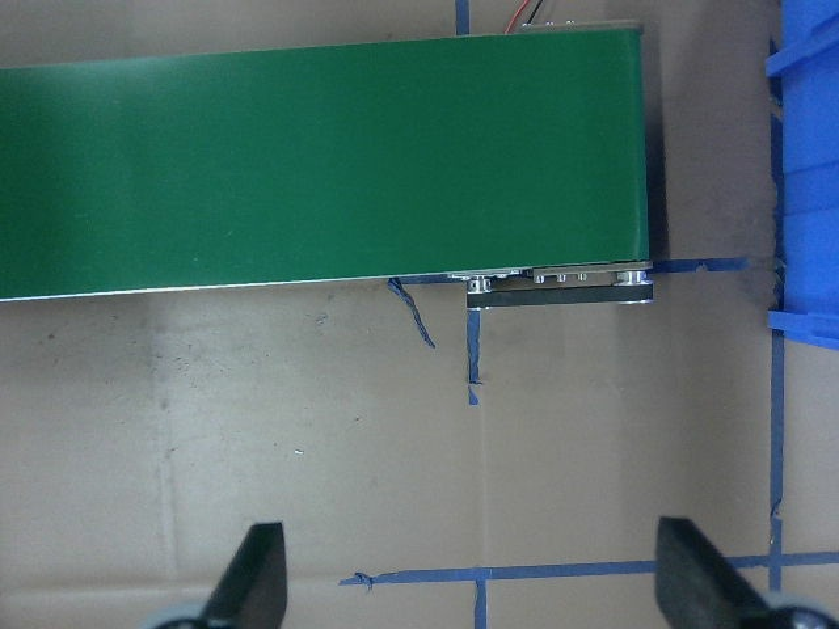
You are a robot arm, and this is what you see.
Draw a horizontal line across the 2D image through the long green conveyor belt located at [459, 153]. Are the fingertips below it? yes
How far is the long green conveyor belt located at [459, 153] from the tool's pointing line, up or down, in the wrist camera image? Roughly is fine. up 5 inches
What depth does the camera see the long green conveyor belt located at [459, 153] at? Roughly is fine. 16 inches
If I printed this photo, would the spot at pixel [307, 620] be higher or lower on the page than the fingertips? lower
